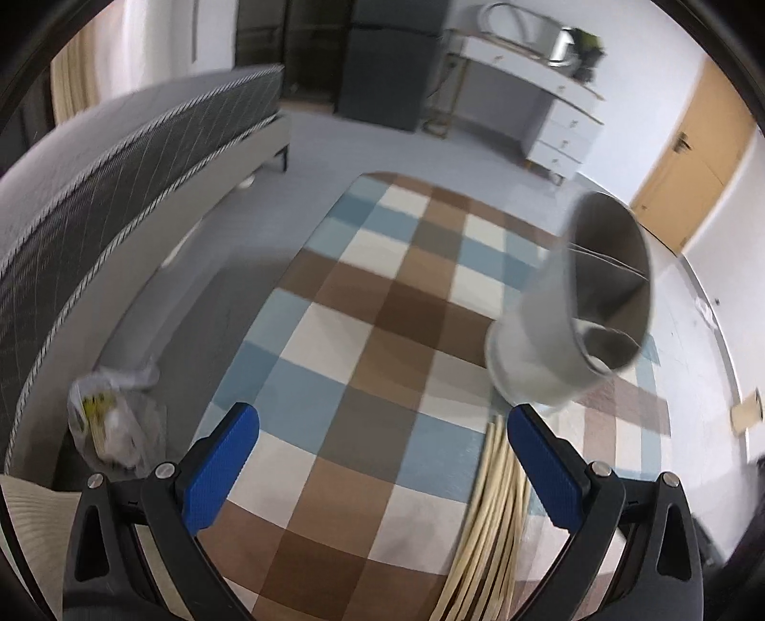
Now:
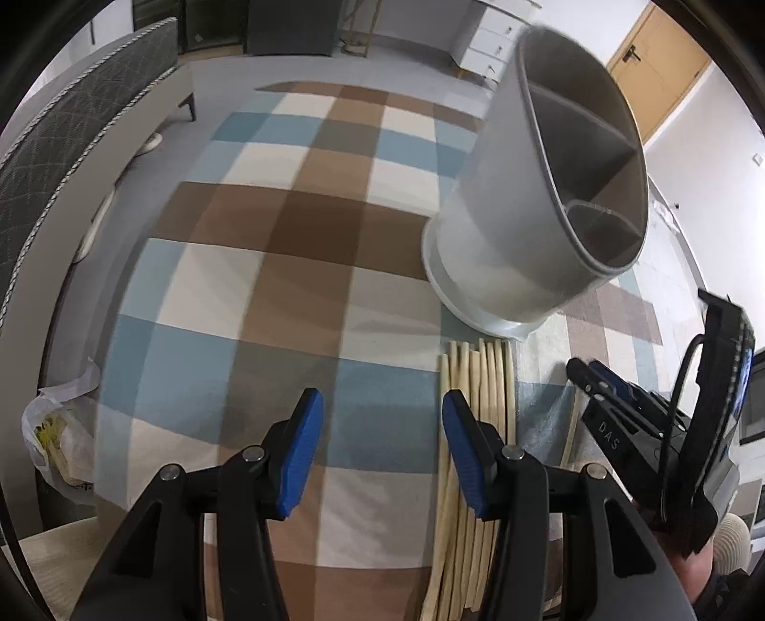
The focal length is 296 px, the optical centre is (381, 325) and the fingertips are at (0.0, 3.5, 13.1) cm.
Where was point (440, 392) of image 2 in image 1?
[485, 449]
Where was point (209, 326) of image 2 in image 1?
[325, 370]
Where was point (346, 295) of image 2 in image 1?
[428, 369]
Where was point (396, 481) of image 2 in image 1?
[441, 504]
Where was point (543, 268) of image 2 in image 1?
[566, 371]
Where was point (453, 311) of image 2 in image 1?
[501, 392]
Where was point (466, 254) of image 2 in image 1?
[516, 352]
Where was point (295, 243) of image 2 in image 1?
[394, 323]
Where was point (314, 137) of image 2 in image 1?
[412, 236]
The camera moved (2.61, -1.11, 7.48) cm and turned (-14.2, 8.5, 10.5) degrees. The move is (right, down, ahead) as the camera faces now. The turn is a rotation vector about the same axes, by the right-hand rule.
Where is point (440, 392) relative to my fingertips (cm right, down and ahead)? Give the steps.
In image 1: (485, 449)
Lens distortion: too large to triangulate
Depth by eye: about 17.7 cm
Right of the camera: about 3.7 cm
Down from the camera: about 4.2 cm
From the fingertips = (right, down, depth) - fingertips = (3.7, 4.2, 17.7) - (0.0, 3.5, 13.1) = (3.7, 0.7, 4.6) cm
Would closing now pinch that exact spot? no
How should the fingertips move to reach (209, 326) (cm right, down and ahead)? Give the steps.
In image 1: (325, 370)
Lens distortion: too large to triangulate
Depth by eye: about 16.0 cm
Right of the camera: about -10.6 cm
Down from the camera: about 0.0 cm
From the fingertips = (right, down, depth) - fingertips = (-10.6, 0.0, 16.0) - (0.0, 3.5, 13.1) = (-10.6, -3.5, 2.9) cm
Would closing now pinch that exact spot? no
